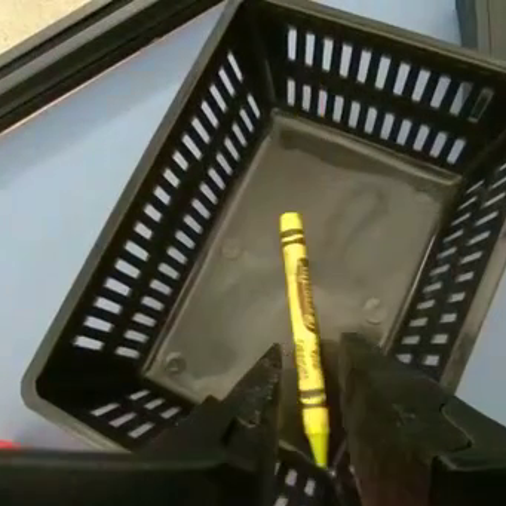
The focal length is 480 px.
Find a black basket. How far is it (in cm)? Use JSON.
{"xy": [333, 109], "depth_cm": 19.2}
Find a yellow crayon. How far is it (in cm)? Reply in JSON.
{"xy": [313, 399], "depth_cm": 16.4}
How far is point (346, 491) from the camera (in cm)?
15.4
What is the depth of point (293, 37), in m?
0.171
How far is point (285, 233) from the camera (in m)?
0.187
